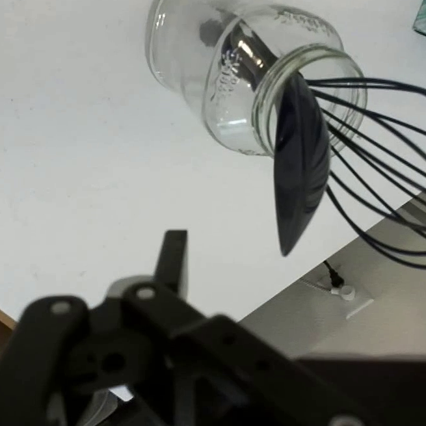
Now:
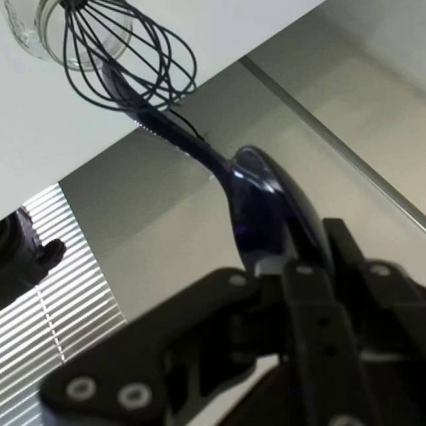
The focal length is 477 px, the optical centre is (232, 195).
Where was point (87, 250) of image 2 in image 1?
hidden
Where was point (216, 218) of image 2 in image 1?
hidden
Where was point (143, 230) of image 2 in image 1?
hidden
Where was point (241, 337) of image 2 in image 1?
on the gripper
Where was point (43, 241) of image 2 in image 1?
hidden
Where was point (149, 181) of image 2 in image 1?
[281, 318]
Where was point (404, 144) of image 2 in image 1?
out of view
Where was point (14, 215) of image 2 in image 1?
hidden
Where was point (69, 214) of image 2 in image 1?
hidden
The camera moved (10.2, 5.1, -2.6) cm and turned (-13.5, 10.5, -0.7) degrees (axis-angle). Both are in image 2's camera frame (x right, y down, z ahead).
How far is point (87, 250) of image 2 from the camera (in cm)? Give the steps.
Same point in image 1: hidden, so can't triangulate
Estimated depth ≈ 112.7 cm
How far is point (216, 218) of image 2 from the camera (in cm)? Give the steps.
Same point in image 1: hidden, so can't triangulate
Estimated depth ≈ 101.1 cm
